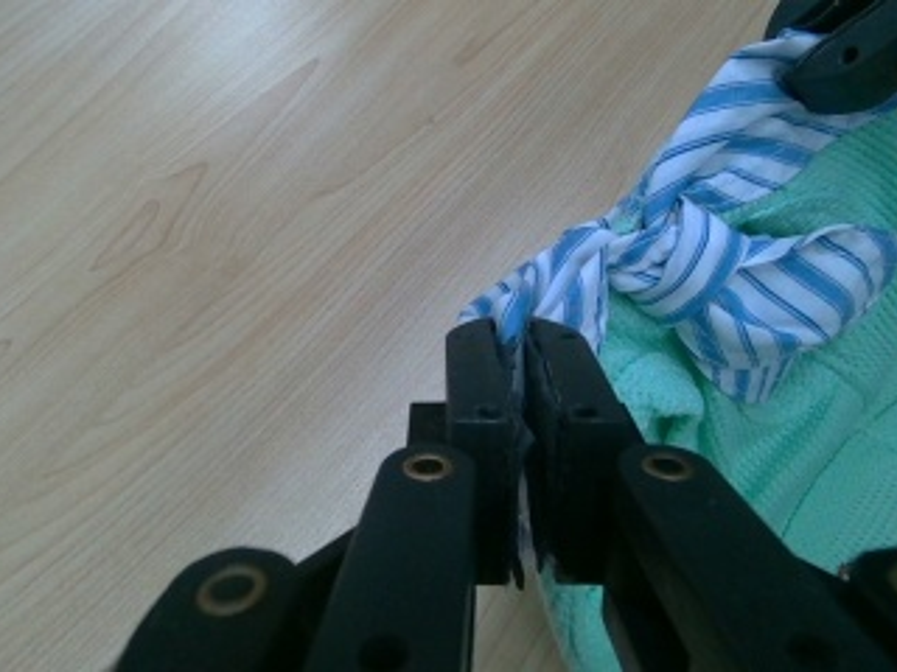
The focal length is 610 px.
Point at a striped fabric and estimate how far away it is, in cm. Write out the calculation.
Location: (758, 295)
Edge pixels: (654, 165), (822, 342)
Span in the image = sqrt((822 - 654)^2 + (342 - 165)^2) = 244 px
Real span ≈ 4.6 cm
Distance from the camera = focal length * real span / span in the image = 610 * 4.6 / 244 = 11.5 cm
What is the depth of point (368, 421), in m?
0.21
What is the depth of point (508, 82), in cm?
26.6
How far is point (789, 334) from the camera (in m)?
0.11
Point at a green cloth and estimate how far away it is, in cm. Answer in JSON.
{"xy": [881, 457], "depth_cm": 18.8}
